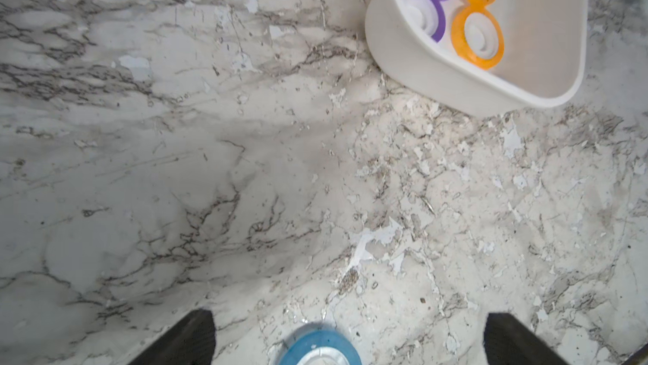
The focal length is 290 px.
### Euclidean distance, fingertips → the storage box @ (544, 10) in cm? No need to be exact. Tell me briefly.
Close to 27 centimeters.

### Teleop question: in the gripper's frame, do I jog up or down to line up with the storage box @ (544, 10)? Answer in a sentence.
You'd move up.

